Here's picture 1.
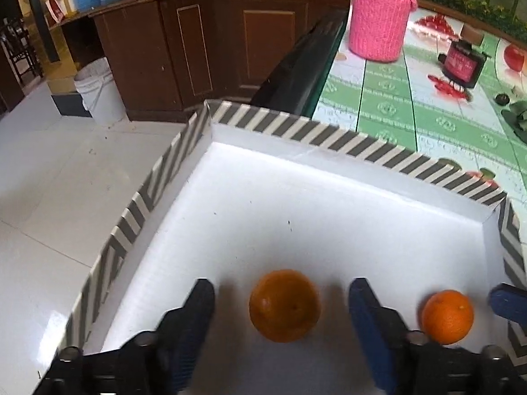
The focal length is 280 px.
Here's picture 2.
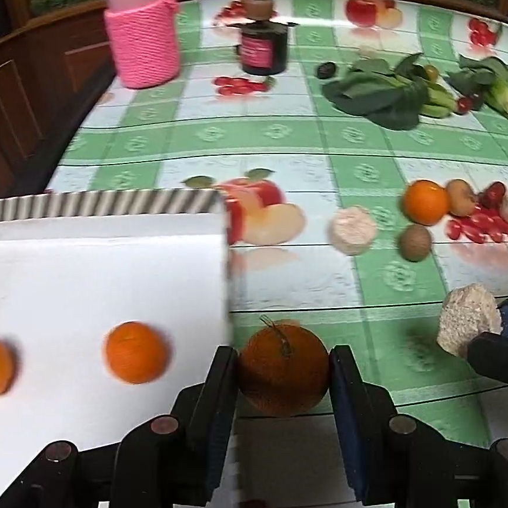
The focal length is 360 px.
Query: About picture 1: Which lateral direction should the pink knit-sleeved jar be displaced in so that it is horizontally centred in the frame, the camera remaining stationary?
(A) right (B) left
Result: B
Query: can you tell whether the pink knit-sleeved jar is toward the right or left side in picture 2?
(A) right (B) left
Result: B
